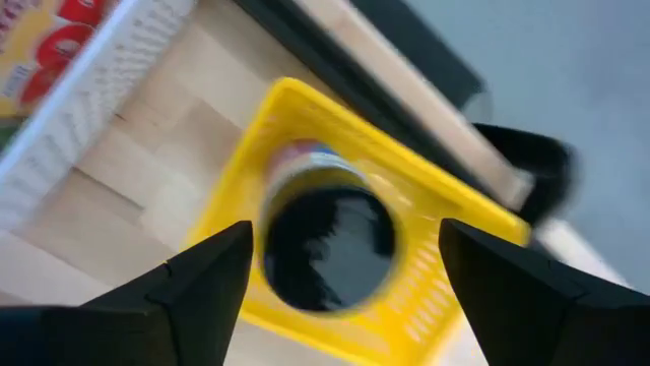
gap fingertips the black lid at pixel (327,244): 1.7 centimetres
